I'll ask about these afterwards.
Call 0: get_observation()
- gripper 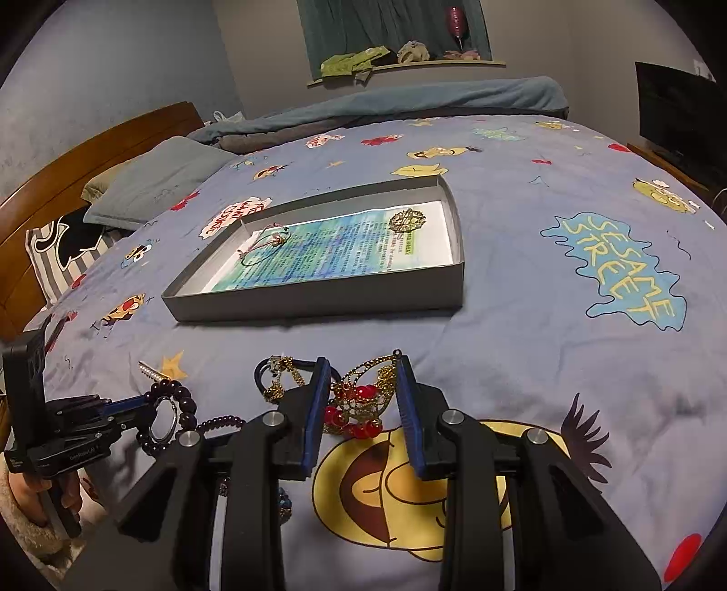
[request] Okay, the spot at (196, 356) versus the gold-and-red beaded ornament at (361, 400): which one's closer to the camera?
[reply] The gold-and-red beaded ornament at (361, 400).
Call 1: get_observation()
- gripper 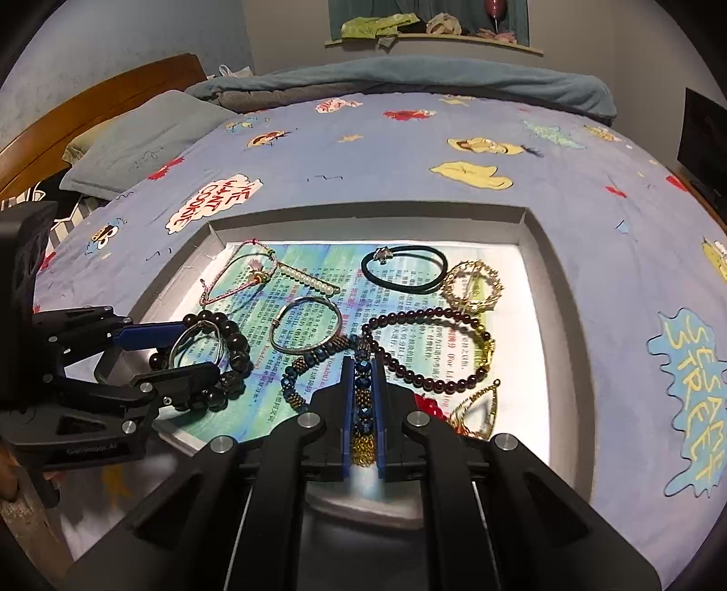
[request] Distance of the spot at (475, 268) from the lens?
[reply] 17.9 centimetres.
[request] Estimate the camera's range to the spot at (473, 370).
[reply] 13.3 centimetres.
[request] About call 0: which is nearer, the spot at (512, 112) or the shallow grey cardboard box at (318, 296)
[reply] The shallow grey cardboard box at (318, 296).
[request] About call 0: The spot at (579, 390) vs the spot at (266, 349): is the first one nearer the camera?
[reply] Yes.
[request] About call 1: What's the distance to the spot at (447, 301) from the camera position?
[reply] 16.7 centimetres.
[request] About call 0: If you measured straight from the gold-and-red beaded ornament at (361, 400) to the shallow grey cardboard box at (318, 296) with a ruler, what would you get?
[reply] 9.0 centimetres.
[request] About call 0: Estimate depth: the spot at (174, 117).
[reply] 119.9 centimetres.
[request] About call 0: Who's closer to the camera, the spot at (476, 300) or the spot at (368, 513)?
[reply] The spot at (368, 513).
